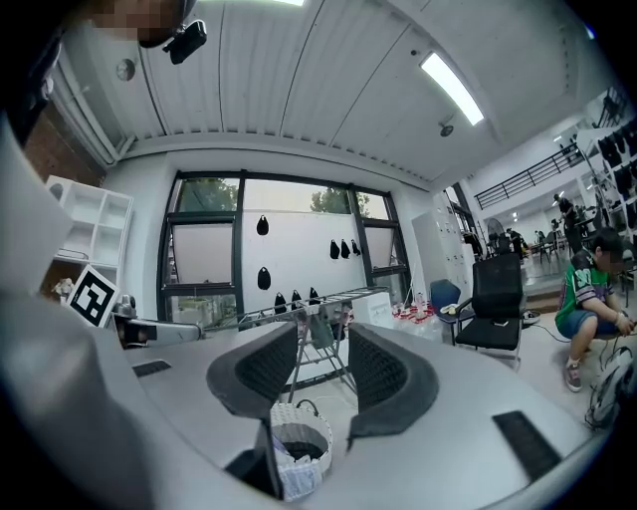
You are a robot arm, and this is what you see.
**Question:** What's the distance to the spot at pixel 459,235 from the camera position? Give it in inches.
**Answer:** 83.7

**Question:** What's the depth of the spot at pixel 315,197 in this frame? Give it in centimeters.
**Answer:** 217.3

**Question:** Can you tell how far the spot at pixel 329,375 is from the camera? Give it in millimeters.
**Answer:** 1464

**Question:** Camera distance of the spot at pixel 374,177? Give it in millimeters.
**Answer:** 2341

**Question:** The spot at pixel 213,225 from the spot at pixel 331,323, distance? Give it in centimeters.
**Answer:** 189.3

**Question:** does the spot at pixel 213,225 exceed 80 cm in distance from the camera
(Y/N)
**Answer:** Y

